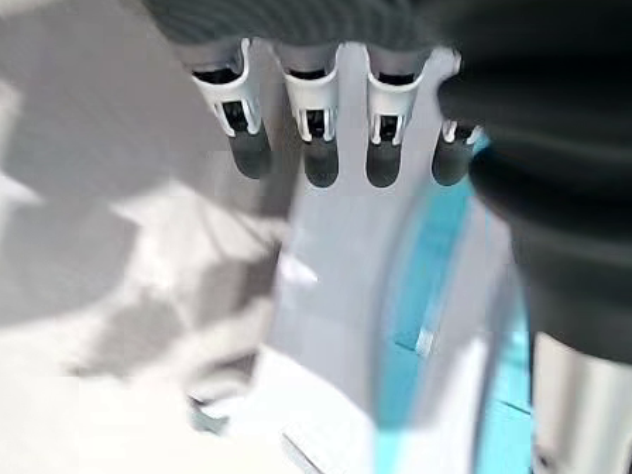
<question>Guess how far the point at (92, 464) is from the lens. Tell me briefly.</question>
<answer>The camera is 64.6 centimetres from the point at (92, 464).</answer>
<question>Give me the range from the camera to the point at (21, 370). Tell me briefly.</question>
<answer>About 58.6 centimetres from the camera.</answer>
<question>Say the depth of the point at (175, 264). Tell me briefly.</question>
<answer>Maybe 67.9 centimetres.</answer>
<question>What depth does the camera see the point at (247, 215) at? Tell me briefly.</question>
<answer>It's 73.1 centimetres away.</answer>
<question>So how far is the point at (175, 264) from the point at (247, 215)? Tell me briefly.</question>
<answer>That's roughly 14.0 centimetres.</answer>
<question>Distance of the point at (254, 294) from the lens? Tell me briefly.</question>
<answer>The depth is 75.6 centimetres.</answer>
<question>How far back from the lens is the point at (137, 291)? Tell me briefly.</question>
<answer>The depth is 65.4 centimetres.</answer>
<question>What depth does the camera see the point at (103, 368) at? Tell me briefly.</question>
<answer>It's 64.1 centimetres away.</answer>
